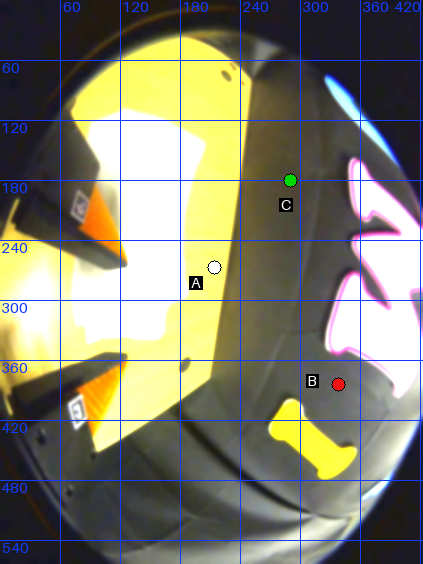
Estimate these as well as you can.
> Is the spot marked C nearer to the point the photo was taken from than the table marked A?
yes
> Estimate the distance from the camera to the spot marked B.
~226 mm
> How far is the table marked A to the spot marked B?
~391 mm
